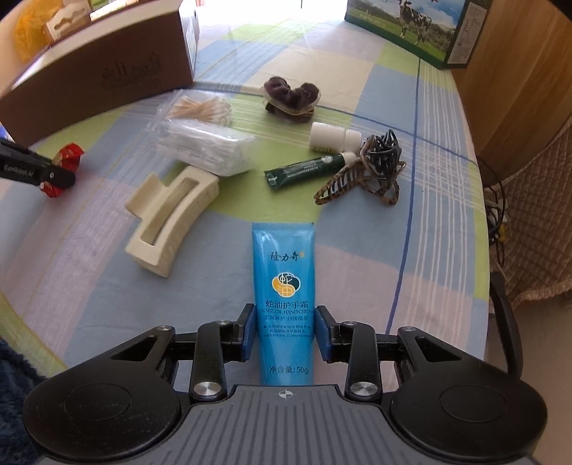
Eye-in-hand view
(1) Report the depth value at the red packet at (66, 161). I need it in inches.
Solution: 8.1 in
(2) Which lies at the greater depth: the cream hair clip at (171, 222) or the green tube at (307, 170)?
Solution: the green tube
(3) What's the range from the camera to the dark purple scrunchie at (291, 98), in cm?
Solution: 23.8 cm
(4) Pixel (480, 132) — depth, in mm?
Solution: 592 mm
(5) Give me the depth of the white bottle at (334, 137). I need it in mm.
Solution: 227 mm
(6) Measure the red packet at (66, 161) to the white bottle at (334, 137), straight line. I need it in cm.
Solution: 28.3 cm
